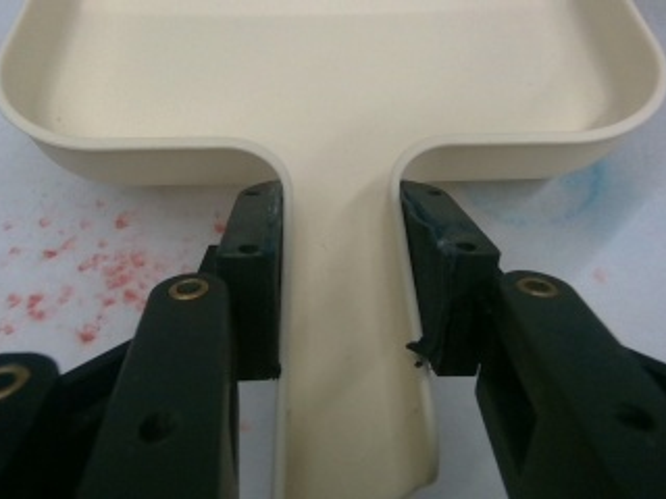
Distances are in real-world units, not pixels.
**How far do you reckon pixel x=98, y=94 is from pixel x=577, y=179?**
Approx. 145 mm

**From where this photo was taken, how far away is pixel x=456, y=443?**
Approx. 120 mm

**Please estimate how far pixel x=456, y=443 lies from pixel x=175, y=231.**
Approx. 103 mm

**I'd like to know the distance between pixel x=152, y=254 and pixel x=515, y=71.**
Approx. 120 mm

